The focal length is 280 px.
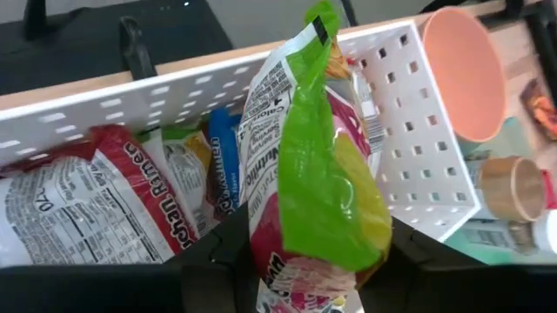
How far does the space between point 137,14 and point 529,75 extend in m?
0.807

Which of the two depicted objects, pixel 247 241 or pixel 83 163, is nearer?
pixel 247 241

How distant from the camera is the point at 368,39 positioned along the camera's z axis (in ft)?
0.595

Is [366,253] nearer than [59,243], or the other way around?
[366,253]

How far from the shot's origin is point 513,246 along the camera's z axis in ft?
0.981

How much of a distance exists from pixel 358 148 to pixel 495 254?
466 mm

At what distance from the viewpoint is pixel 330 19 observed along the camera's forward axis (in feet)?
0.253

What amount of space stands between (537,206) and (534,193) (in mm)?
12

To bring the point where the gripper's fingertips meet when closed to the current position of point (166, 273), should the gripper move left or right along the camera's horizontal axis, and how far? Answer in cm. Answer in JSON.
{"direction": "left", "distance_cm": 2.4}

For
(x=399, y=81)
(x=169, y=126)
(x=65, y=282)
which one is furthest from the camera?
(x=399, y=81)

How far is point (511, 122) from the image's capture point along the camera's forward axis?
13.67 inches

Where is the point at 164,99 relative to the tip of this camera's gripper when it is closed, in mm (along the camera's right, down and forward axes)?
(-66, -48, 26)

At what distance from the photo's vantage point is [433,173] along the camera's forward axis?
0.216 meters

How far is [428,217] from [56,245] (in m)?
0.233

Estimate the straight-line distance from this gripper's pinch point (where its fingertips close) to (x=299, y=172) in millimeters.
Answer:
54

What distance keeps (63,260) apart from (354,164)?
145 millimetres

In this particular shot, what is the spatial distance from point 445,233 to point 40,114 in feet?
0.734

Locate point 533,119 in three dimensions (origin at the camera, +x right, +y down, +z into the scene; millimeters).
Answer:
(469, -73, 515)

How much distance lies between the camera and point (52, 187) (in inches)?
5.10

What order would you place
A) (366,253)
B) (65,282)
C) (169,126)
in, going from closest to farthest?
(65,282)
(366,253)
(169,126)

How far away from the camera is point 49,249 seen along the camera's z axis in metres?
0.130

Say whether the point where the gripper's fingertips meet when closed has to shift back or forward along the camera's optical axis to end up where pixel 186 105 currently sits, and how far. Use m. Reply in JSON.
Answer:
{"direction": "forward", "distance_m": 0.049}

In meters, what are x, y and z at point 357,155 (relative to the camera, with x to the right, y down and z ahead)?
(0.017, -0.001, 0.063)

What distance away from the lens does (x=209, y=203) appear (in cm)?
18.9

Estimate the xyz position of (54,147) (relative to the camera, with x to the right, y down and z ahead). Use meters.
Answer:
(-0.113, -0.006, 0.140)

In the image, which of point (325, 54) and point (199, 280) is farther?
point (325, 54)

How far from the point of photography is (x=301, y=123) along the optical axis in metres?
0.060
